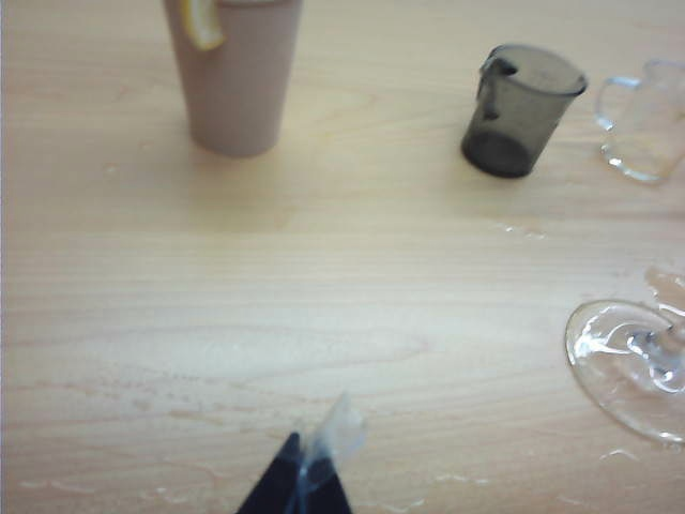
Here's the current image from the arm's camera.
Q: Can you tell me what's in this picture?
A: A gripper tip reaches over a wet, light wood-look surface holding a pinkish cup, a small dark see-through cup, a clear glass vessel with a handle and the clear round base of a glass.
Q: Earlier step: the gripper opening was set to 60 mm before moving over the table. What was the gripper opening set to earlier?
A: 60 mm
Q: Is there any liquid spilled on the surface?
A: Yes, there are wet patches and droplets on the surface.
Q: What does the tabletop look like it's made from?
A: It appears to be made of light-coloured wood or a wood-look material.
Q: how far left-right is the goblet located at (632, 363) relative to the hand
Roughly is fine. Don't use digits.
A: fourteen centimetres to the right
